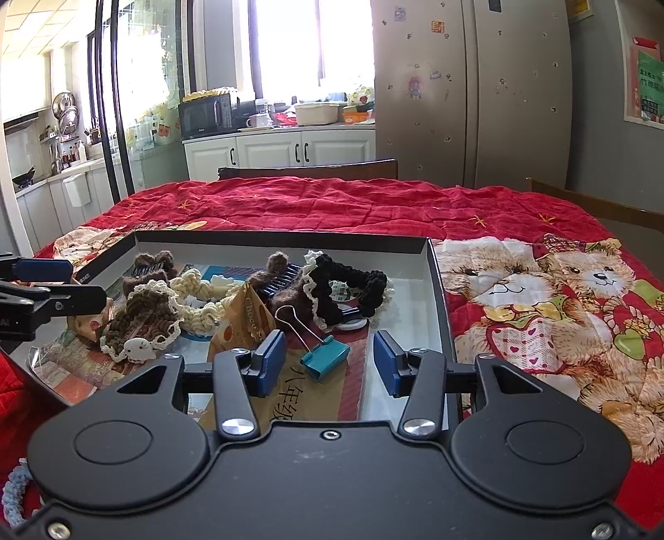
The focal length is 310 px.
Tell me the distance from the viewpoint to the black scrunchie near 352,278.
Depth: 22.5 cm.
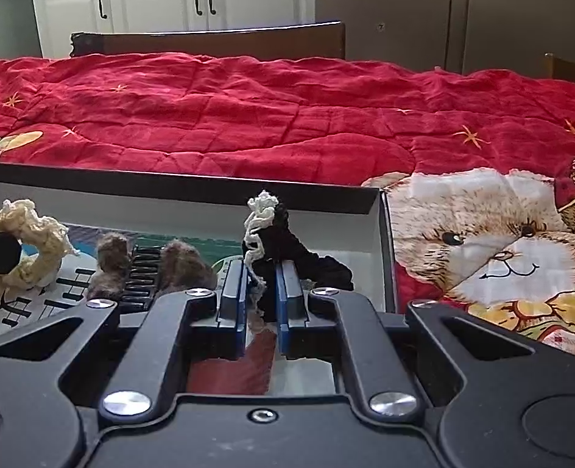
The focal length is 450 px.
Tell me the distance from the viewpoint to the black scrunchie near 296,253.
Depth: 13.1 cm.
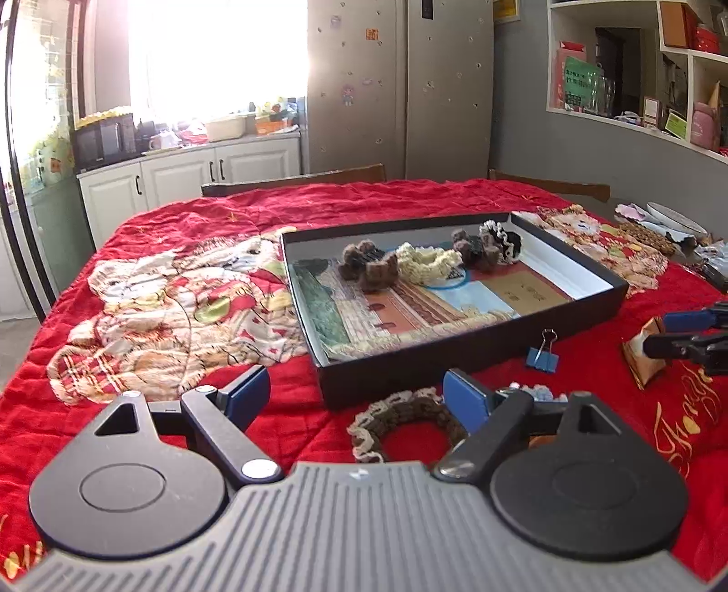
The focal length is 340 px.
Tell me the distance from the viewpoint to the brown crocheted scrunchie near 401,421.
Depth: 20.0 cm.
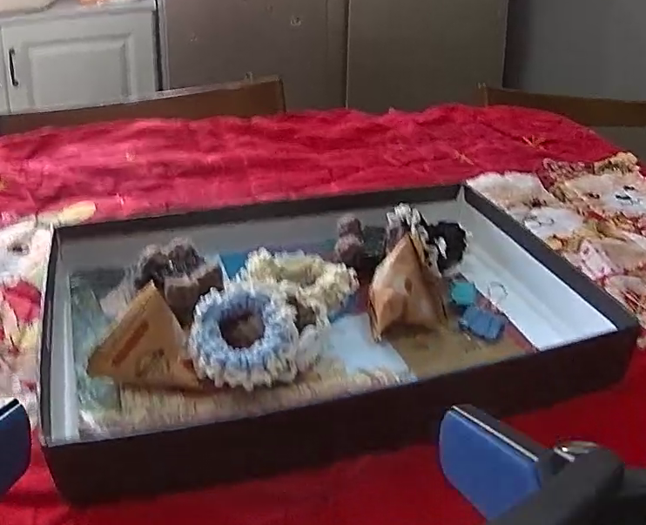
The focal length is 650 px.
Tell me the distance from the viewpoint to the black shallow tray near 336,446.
Depth: 29.5 cm.
